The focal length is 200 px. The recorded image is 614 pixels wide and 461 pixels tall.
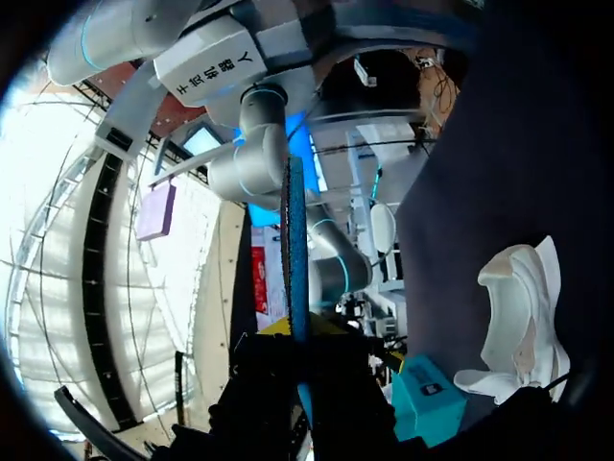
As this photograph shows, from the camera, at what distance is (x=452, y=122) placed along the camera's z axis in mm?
296

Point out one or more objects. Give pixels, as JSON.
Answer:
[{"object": "insole", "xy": [295, 240]}]

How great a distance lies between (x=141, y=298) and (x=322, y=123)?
525.9 cm

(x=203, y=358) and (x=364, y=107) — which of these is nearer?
(x=364, y=107)

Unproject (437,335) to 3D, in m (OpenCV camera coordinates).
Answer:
(0.429, 0.325, 0.495)

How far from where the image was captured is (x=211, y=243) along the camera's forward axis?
6038mm

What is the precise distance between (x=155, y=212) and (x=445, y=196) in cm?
254.5

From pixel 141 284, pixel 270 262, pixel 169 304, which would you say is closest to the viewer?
pixel 141 284

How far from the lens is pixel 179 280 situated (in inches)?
191.05

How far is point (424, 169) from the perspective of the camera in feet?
1.676

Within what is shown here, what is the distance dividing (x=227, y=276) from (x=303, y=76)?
6.182 meters

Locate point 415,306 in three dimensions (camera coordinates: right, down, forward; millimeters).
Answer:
(475, 308, 742)

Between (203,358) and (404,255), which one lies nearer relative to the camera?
(404,255)

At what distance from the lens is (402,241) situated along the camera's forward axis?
892 millimetres

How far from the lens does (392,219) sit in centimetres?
164.3

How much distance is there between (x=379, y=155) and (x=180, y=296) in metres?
5.836

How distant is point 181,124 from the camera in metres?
2.075

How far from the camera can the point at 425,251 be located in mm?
612
